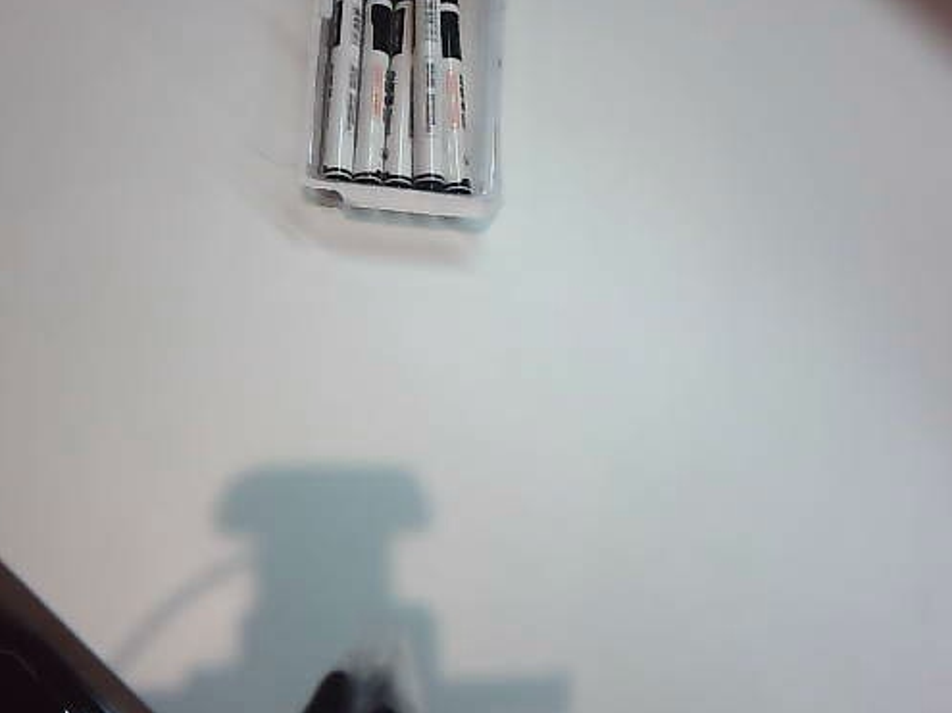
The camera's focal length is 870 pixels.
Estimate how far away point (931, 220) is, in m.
0.52
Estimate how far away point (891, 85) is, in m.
0.54
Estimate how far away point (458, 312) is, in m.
0.45
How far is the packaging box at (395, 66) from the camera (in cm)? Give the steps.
Physical size ≈ 10.4 cm
Endpoints: (311, 63), (500, 71)
Size in the image = √((500 - 311)² + (71 - 63)²) = 189 px
Depth = focal length · physical size / size in the image = 870 · 10.4 / 189 = 47.9 cm
